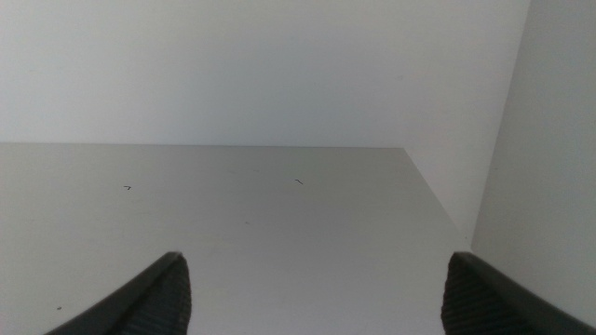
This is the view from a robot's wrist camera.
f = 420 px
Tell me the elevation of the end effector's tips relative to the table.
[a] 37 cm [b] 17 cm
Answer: b
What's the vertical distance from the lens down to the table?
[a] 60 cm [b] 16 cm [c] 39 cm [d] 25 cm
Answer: d
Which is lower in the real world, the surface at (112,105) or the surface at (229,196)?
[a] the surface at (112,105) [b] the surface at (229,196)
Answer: b
